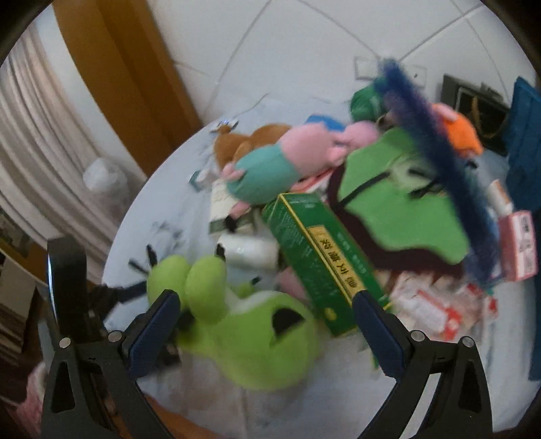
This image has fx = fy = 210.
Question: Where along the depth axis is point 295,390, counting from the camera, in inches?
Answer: As far as I can tell, point 295,390 is 8.4 in from the camera.

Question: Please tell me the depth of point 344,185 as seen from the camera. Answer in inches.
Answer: As far as I can tell, point 344,185 is 10.0 in from the camera.

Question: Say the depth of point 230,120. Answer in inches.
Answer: The range from the camera to point 230,120 is 25.0 in.

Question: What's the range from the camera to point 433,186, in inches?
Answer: The photo places point 433,186 at a depth of 7.3 in.

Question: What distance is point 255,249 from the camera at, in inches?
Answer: The distance between the lens and point 255,249 is 12.3 in.

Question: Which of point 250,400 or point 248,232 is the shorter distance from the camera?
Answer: Point 250,400 and point 248,232 differ in depth, and the closer of them is point 250,400.

